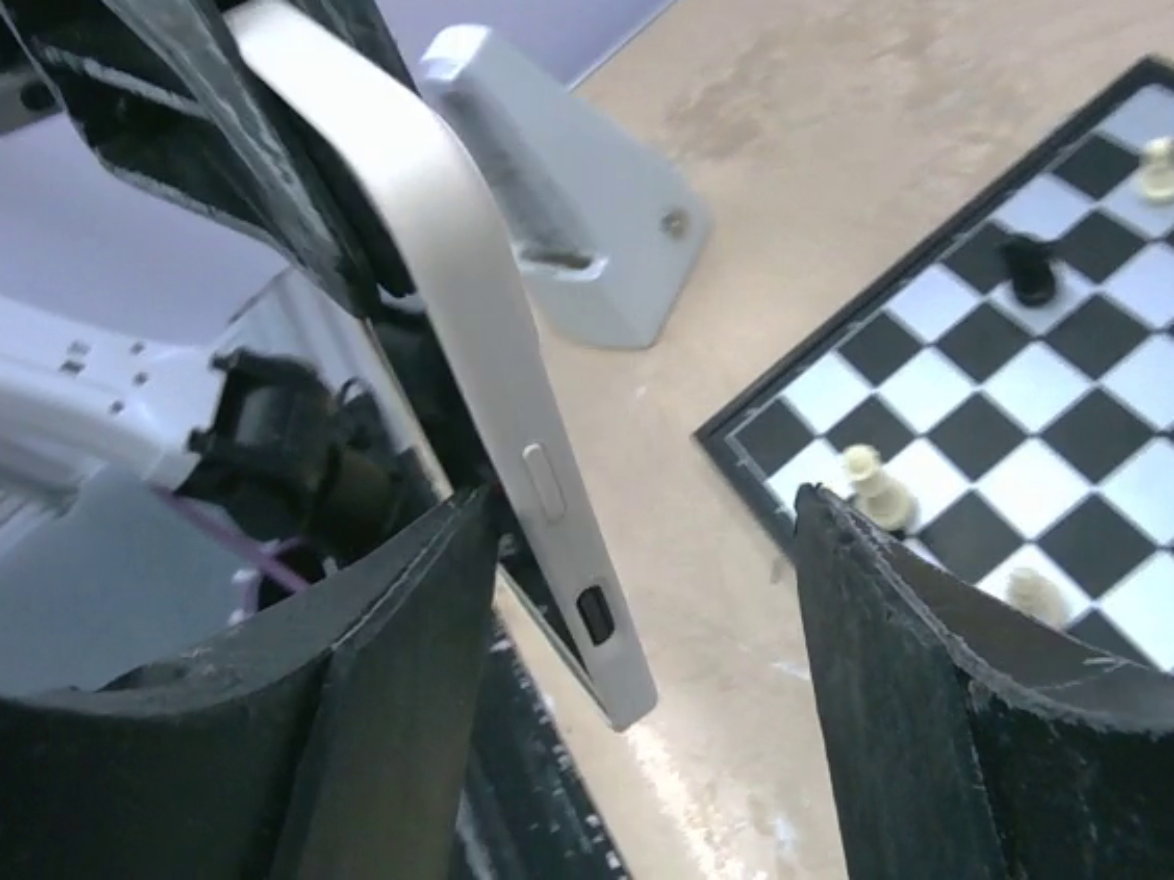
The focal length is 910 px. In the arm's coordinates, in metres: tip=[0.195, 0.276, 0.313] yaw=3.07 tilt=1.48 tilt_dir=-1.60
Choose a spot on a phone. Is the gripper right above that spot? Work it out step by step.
Phone: at (463, 298)
Spot straight below the gripper: (635, 552)
Gap right in the picture: about 0.006 m (measured parallel to the ground, though from here the point appears left of the landing spot)
Gap up in the picture: about 0.006 m
Picture right, in the arm's axes = (cos(yaw), sin(yaw)) = (cos(3.07), sin(3.07)) = (-0.997, 0.072)
Picture up, in the arm's axes = (-sin(yaw), cos(yaw)) = (-0.072, -0.997)
Move = gap right * picture right + gap up * picture up = 0.006 * (-0.997, 0.072) + 0.006 * (-0.072, -0.997) = (-0.006, -0.006) m
New position = tip + move = (0.195, 0.276) + (-0.006, -0.006) = (0.189, 0.270) m
Length of the move = sqrt((-0.006)^2 + (-0.006)^2) = 0.008 m
Lined up (within 0.02 m)? 0.008 < 0.02, so yes
